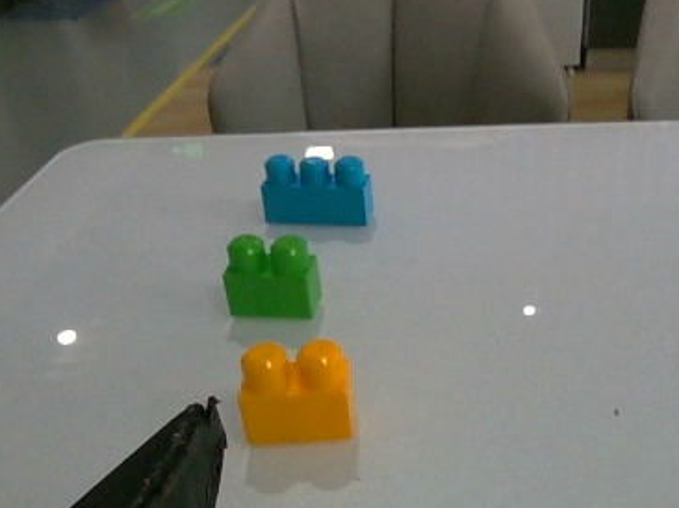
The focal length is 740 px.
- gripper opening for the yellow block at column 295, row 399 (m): 0.06
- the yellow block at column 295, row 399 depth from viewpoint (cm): 42
